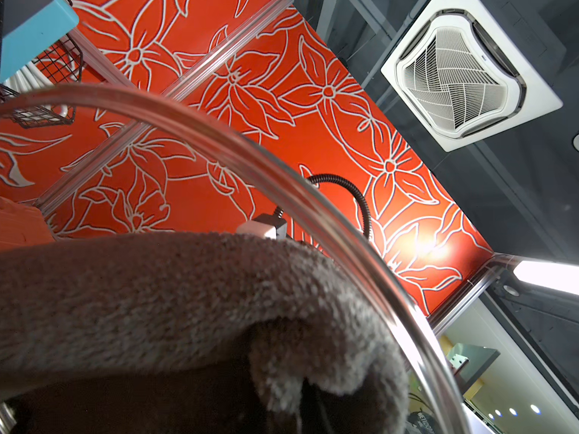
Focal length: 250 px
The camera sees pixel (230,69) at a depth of 30.0 inches.
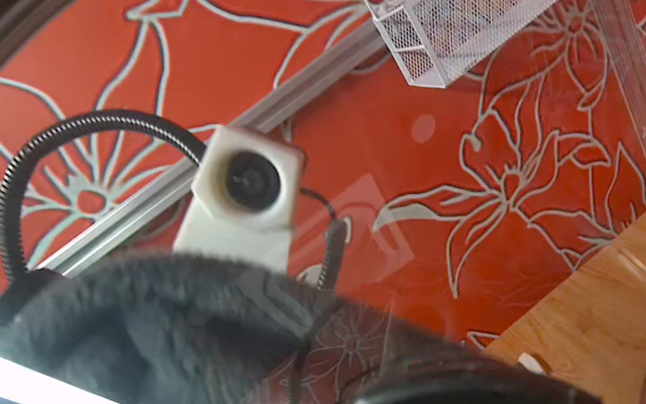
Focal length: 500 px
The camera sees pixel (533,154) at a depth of 28.7 inches.
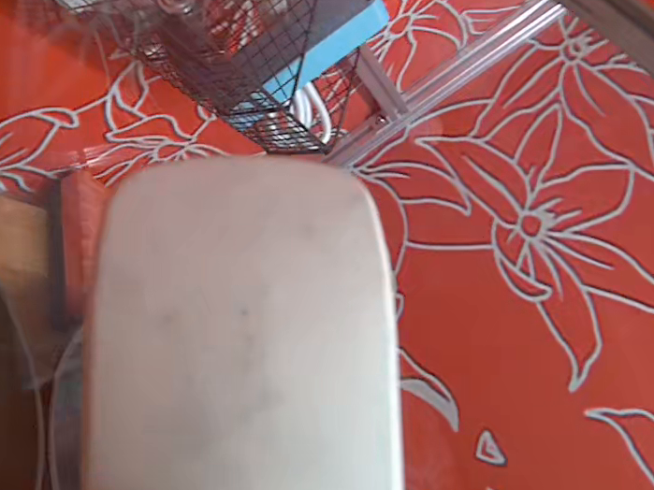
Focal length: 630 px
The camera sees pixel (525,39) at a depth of 37.1 inches.
